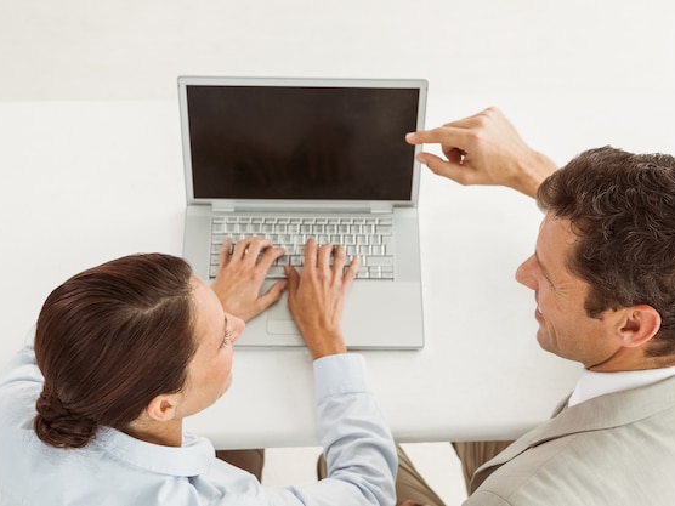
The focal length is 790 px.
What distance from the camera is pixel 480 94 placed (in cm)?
165

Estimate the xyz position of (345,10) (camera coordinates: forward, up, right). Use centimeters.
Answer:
(279, 86, 3)

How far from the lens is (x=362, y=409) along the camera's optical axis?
4.09 feet

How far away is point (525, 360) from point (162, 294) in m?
0.67

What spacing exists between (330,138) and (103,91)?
5.10ft

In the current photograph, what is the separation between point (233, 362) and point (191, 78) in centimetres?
47

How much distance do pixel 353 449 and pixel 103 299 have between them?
0.50 meters

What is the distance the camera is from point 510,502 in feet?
3.17

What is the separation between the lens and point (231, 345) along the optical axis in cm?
114

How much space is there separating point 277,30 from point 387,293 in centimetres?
162

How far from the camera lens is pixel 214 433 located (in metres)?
1.25

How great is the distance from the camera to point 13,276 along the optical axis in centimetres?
140

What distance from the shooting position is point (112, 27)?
2.76m

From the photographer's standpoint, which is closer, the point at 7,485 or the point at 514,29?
the point at 7,485

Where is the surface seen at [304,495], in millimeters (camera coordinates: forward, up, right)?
(1131, -349, -48)

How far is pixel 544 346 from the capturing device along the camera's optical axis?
1237 millimetres

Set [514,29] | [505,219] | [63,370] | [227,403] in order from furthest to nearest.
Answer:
[514,29], [505,219], [227,403], [63,370]

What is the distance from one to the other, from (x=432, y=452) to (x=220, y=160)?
1050 millimetres

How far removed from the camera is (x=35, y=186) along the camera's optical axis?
59.5 inches

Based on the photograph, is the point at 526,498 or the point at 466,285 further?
the point at 466,285

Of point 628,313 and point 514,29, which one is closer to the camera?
point 628,313

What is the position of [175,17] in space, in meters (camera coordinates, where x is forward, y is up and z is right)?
(2.76, 0.83, -0.57)

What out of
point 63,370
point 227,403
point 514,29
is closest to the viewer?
point 63,370
